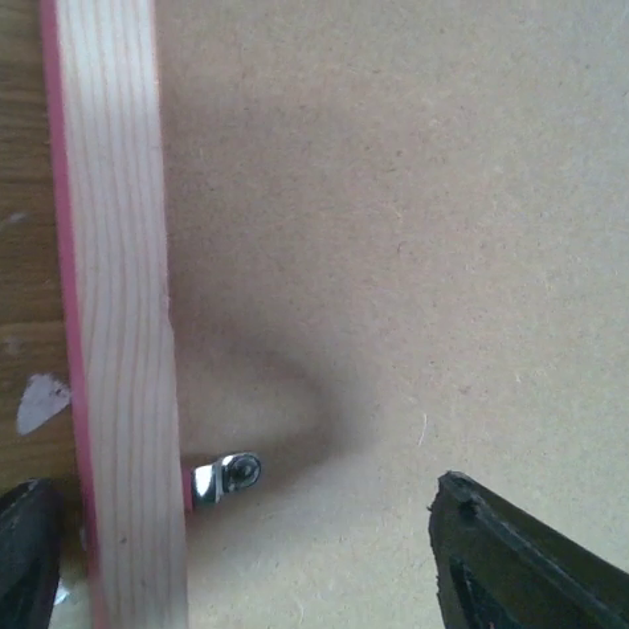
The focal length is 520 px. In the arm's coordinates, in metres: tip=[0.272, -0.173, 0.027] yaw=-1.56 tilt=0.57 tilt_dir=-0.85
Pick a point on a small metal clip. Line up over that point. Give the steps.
Small metal clip: pixel (233, 473)
Going straight down, the gripper lands at: (210, 478)
Gap right in the picture ≈ 0.006 m
Gap up in the picture ≈ 0.000 m
Picture right, in the arm's axes = (cos(yaw), sin(yaw)) = (cos(-1.56), sin(-1.56)) = (0.011, -1.000)
Picture up, in the arm's axes = (-sin(yaw), cos(yaw)) = (1.000, 0.011)
Move = gap right × picture right + gap up × picture up = 0.006 × (0.011, -1.000) + 0.000 × (1.000, 0.011) = (0.000, -0.006) m
New position = tip + move = (0.272, -0.173) + (0.000, -0.006) = (0.272, -0.179) m
Distance to move = √(0.000² + (-0.006)²) = 0.006 m
Lined up to begin with (within 0.02 m)? 0.006 < 0.02, so yes
